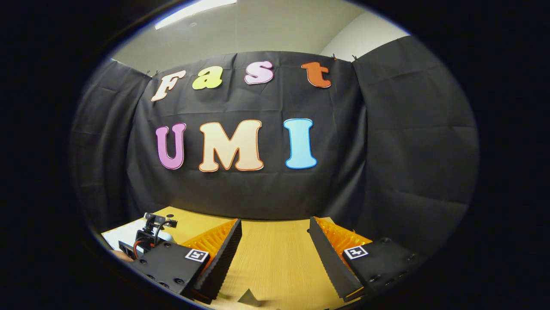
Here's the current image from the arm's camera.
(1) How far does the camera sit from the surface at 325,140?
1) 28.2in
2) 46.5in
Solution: 1
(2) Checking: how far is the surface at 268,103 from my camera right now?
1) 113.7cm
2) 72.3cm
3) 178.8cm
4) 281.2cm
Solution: 2
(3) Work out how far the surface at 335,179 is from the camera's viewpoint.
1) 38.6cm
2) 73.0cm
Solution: 2
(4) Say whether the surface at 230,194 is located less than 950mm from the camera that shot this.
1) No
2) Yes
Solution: 2
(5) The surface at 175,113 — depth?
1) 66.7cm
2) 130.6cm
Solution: 1
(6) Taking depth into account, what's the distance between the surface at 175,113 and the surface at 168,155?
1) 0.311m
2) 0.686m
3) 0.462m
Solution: 1
